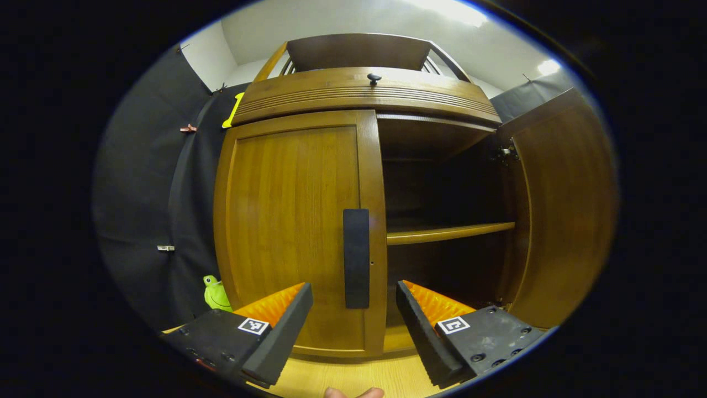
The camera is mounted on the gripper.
Which of the black vertical handle near (356, 257) and the shelf near (447, 232) is at the front, depth-wise? Answer: black vertical handle
Tell me the distance from the viewpoint to the wooden shoe cabinet near (359, 99). Use mm. A rough figure will do. Digits only. Answer: 260
please estimate depth for the point at (346, 139)
Use mm. A rough figure will do. Digits only. Answer: 255
Tell me the distance from the viewpoint to the point at (465, 309). Use mm. A rough figure will do. Digits only. Answer: 75
